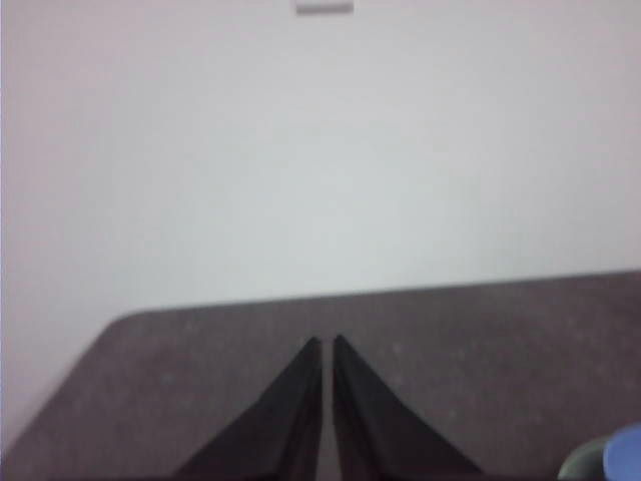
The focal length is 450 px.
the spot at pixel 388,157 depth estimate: 72.3 cm
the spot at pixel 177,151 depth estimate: 69.3 cm
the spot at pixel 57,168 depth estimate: 68.5 cm
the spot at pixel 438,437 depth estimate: 7.7 cm
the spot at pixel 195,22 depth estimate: 64.5 cm
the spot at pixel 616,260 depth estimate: 82.6 cm
